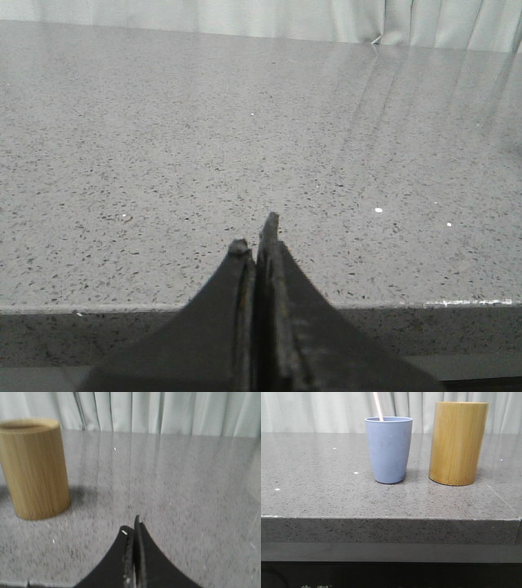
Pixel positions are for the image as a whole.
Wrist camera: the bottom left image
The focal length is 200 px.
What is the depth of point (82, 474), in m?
0.43
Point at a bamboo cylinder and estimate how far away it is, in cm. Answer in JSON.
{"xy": [35, 467], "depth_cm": 25.1}
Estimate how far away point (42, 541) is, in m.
0.25
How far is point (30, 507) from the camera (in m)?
0.28
